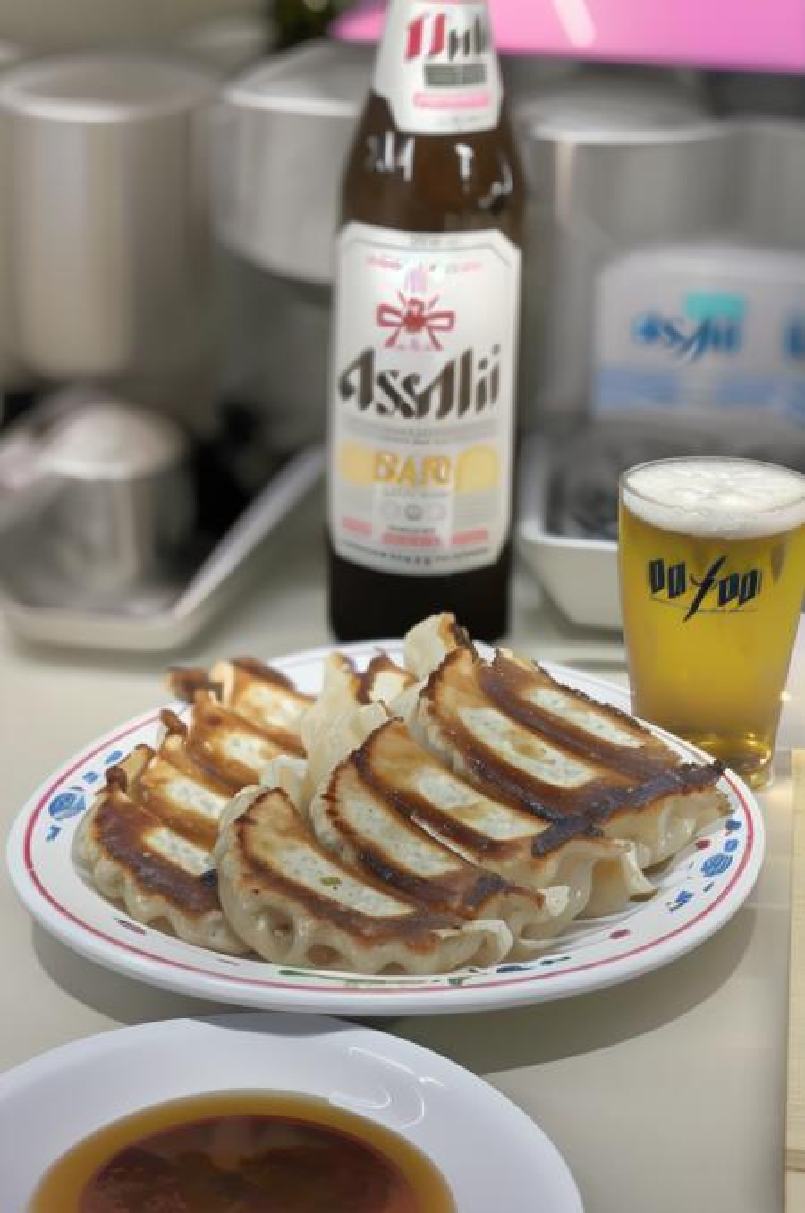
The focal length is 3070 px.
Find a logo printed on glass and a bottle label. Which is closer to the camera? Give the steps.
Logo printed on glass: at (703, 587), depth ≈ 93.1 cm
Bottle label: at (423, 399), depth ≈ 102.8 cm
Compare the depths: 93.1 < 102.8
Closer: logo printed on glass
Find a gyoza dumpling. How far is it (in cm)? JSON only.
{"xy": [489, 827], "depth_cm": 86.1}
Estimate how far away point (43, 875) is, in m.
0.869
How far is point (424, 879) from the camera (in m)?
0.841
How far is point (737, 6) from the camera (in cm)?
113.2
